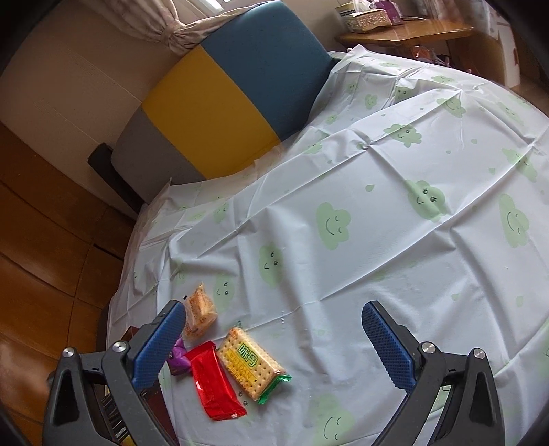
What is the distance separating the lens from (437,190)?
19.1 cm

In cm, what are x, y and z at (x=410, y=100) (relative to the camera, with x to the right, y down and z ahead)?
(25.0, -23.5, 28.4)

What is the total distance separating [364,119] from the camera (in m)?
0.320

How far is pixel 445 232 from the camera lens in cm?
16.6

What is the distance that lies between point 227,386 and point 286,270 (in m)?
0.169

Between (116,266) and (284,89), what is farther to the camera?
(116,266)

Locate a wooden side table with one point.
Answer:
[406,32]

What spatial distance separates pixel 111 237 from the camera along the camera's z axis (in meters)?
1.138

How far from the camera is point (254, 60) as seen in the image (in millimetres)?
616

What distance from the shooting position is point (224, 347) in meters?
0.225

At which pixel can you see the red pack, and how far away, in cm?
[215, 381], 20.4 cm

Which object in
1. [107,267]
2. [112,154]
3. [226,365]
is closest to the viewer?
[226,365]

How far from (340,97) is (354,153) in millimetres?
439

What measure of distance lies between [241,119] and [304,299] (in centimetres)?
75.3

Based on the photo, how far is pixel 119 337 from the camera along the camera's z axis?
0.459 meters

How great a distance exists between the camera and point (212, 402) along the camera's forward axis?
0.187 meters

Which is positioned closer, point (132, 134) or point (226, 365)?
point (226, 365)

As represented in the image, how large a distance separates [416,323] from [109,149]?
4.718ft

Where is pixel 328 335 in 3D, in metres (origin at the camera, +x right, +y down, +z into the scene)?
(0.055, 0.112, 0.186)

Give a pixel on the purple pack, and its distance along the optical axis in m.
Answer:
(179,357), 0.244 m
